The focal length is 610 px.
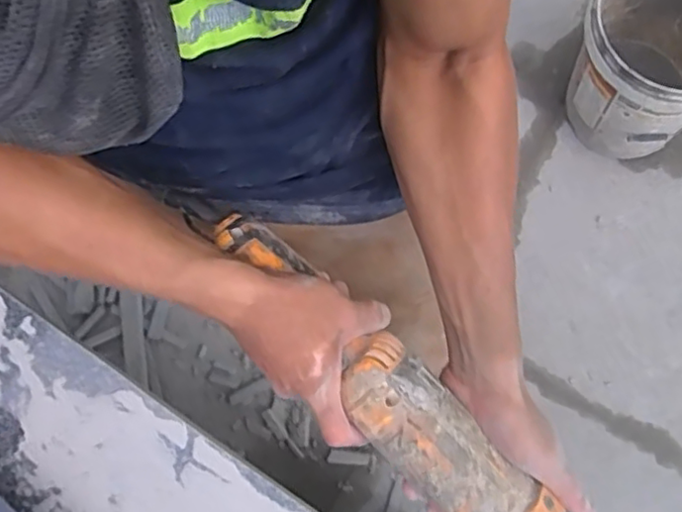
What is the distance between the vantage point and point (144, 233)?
36.5 centimetres

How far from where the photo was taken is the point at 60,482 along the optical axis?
1.462 feet

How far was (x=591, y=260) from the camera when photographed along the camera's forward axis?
1220 mm

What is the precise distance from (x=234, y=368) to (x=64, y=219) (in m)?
0.91

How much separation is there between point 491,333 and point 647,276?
3.100ft

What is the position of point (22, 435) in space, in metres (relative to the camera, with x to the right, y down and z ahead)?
(-0.217, 0.125, 0.455)

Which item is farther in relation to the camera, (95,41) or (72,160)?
(72,160)

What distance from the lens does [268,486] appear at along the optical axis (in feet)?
1.43

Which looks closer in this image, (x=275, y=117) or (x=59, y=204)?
(x=59, y=204)

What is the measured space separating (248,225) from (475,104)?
175 millimetres

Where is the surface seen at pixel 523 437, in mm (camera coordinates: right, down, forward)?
(122, 120, 391)

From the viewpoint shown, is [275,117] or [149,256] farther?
[275,117]

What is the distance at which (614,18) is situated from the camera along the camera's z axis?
3.805 ft

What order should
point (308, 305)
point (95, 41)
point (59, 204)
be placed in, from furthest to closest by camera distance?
point (308, 305) > point (59, 204) > point (95, 41)

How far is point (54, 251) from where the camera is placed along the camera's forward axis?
0.35 metres

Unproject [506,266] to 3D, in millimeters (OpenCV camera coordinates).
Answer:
(113, 7, 397)

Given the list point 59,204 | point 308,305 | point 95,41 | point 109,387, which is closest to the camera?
point 95,41

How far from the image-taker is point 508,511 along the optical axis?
1.271 feet

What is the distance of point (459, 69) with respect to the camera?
35.8cm

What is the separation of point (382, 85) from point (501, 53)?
0.08m

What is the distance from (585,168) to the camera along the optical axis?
125.4 centimetres

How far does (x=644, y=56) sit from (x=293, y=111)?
115.7 centimetres

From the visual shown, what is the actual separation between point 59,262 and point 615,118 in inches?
40.93
